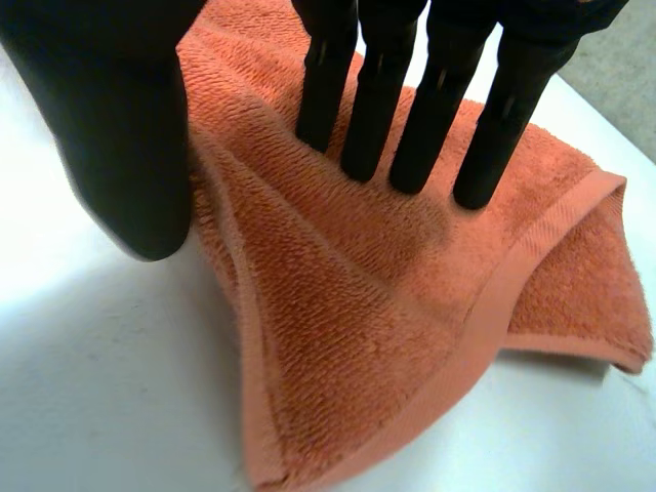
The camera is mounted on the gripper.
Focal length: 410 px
Of point (654,148) and point (493,381), the shallower in depth is point (493,381).
The photo places point (548,120) at a depth of 39.7 cm.
The camera sees point (34,361) at a depth of 10.3 cm.
Measured in 3D, the distance from point (522,356) to point (42,332) is 17.6 cm.
In terms of distance to the camera, between point (42,332) and point (495,467) the larger belongs to point (495,467).
Looking through the camera, point (522,356) is about 17.3 cm away.
The Euclidean distance from point (34,361) to point (495,467) measures 14.6 cm.
